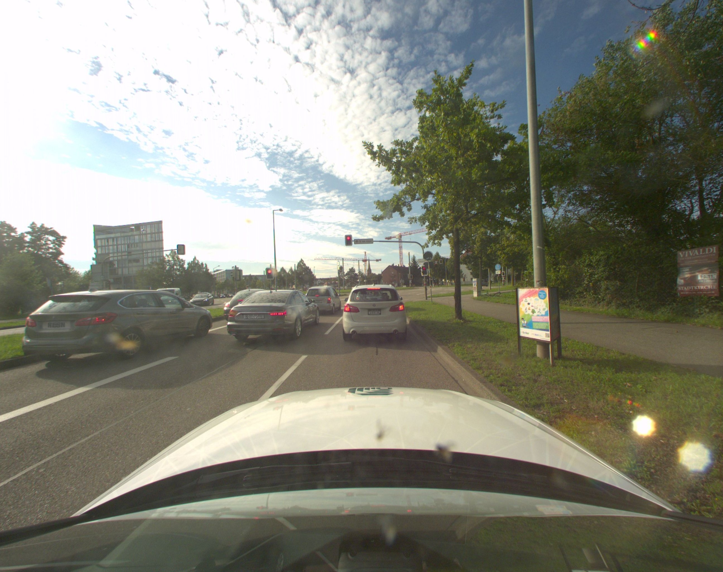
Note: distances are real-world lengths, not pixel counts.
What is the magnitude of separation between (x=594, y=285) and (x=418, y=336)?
7400mm

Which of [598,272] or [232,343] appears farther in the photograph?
[598,272]

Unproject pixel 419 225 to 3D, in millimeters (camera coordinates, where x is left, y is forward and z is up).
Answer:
(-1684, 8536, 1837)

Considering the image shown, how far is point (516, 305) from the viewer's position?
4.87 meters

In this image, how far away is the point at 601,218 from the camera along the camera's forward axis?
29.7 ft

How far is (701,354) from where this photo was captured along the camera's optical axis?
14.1 ft

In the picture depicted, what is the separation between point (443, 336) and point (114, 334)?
295 inches

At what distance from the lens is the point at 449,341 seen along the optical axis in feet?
20.9

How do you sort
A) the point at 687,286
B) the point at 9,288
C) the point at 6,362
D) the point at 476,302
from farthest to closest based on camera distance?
the point at 9,288 → the point at 476,302 → the point at 687,286 → the point at 6,362

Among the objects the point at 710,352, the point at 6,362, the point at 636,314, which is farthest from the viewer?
the point at 636,314

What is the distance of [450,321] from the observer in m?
9.02

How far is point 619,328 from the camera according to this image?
22.0 ft

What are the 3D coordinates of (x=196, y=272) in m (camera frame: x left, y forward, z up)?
(48.40, 76.97, 3.39)

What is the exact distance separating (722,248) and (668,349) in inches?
156

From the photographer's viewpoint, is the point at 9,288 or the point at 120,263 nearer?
the point at 9,288

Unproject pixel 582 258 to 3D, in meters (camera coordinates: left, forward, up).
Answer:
(-8.16, 10.23, 0.96)

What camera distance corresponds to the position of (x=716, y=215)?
6361 mm

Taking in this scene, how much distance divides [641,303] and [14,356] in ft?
52.4

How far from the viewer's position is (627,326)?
22.3ft

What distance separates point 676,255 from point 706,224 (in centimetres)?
109

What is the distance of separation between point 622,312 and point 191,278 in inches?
3282

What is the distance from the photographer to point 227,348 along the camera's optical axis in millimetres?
7016

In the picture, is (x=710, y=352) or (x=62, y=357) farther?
(x=62, y=357)
